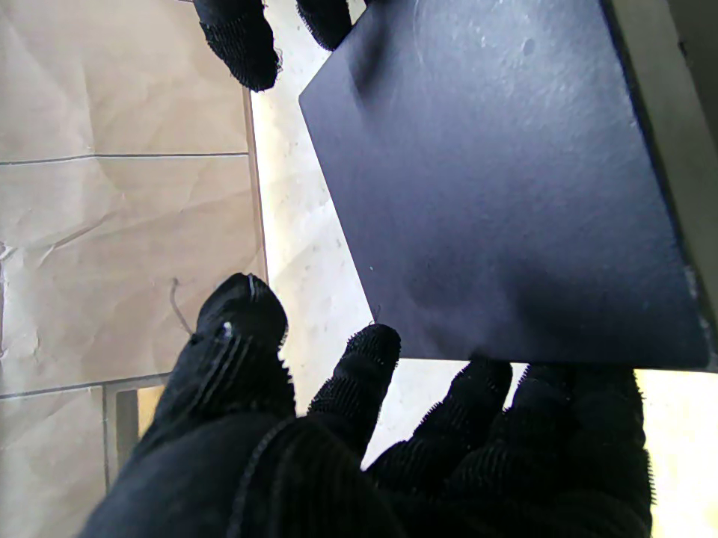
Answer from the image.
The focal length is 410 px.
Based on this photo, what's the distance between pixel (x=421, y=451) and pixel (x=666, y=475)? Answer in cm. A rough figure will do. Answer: about 33cm
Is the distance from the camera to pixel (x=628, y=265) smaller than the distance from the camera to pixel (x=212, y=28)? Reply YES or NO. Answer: YES
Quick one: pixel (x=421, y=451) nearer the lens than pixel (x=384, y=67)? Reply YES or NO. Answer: YES
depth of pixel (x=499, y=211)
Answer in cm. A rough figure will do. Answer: about 13cm
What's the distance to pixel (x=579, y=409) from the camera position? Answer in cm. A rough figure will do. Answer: about 11cm
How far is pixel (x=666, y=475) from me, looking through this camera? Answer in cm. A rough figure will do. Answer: about 32cm
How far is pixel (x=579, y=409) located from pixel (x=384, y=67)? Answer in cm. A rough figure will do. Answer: about 13cm
